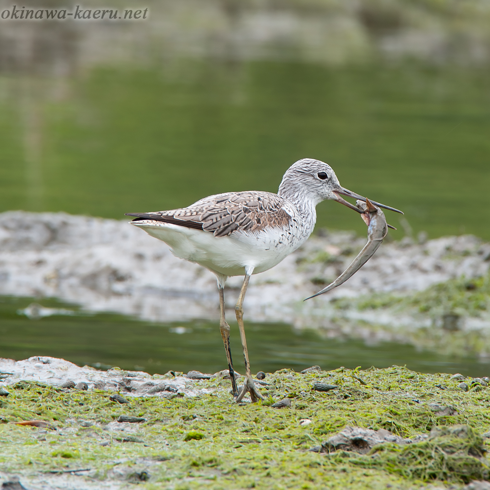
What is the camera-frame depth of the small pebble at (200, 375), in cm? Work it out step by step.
Edge pixels: (186, 374), (211, 377)
True size parallel to the image plane ≈ 19.4 cm
Size in pixels = √((211 - 186)² + (377 - 374)²) = 25 px
Focal length ≈ 1810 px
Depth = focal length · true size / size in pixels = 1810 · 19.4 / 25 = 1404.6 cm
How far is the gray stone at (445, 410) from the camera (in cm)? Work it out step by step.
Edge pixels: (430, 409), (458, 412)
True size parallel to the image plane ≈ 18.0 cm
Size in pixels = √((458 - 430)² + (412 - 409)²) = 28 px
Depth = focal length · true size / size in pixels = 1810 · 18.0 / 28 = 1163.6 cm
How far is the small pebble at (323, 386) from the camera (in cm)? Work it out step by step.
Edge pixels: (313, 383), (337, 388)
True size parallel to the image plane ≈ 17.0 cm
Size in pixels = √((337 - 313)² + (388 - 383)²) = 25 px
Depth = focal length · true size / size in pixels = 1810 · 17.0 / 25 = 1230.8 cm
